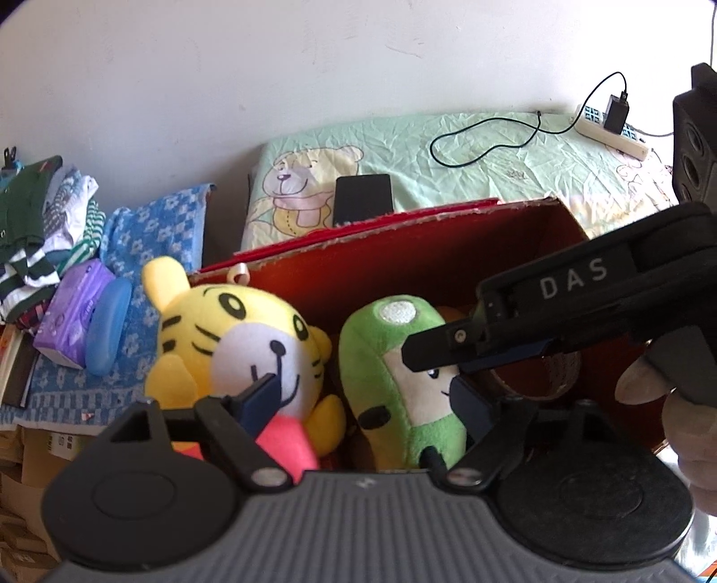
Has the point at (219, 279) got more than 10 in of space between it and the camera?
no
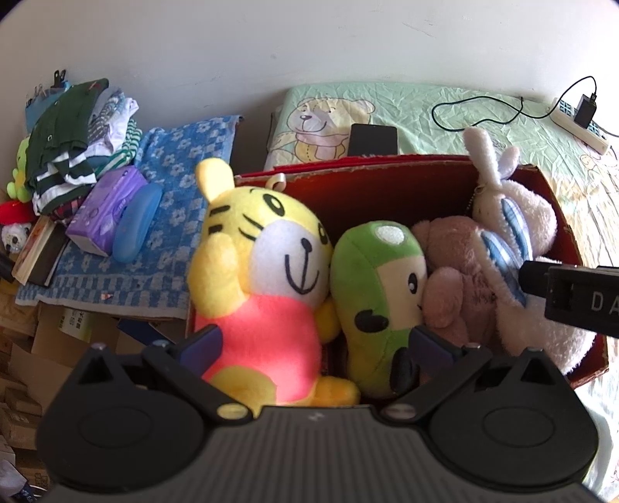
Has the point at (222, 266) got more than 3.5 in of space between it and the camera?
yes
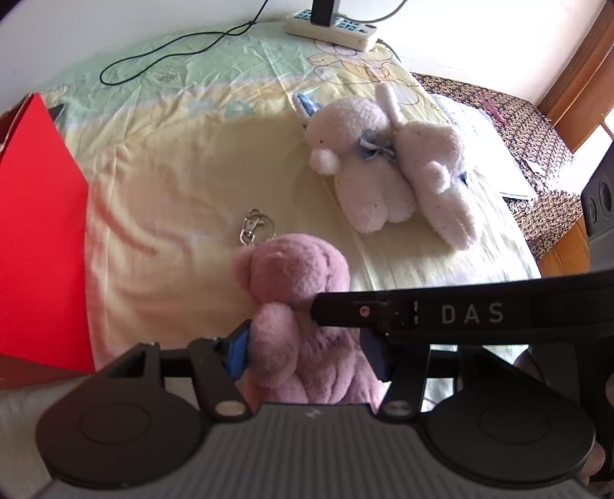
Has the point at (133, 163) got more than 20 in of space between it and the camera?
no
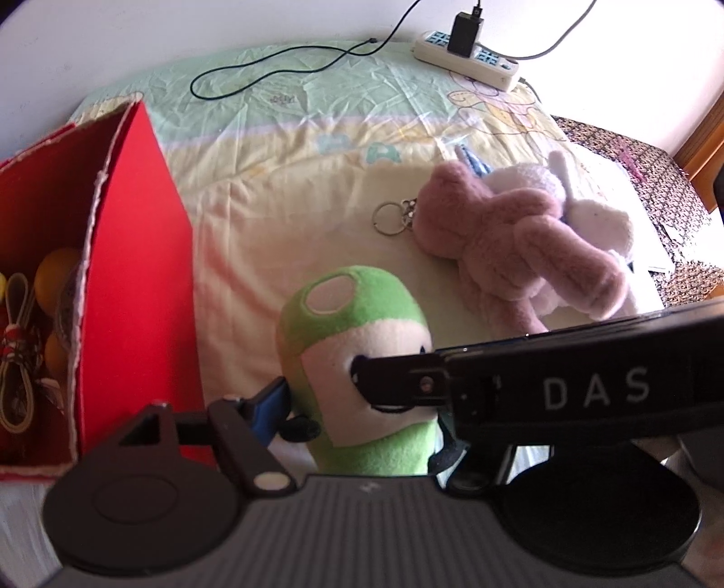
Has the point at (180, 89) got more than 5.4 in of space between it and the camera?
yes
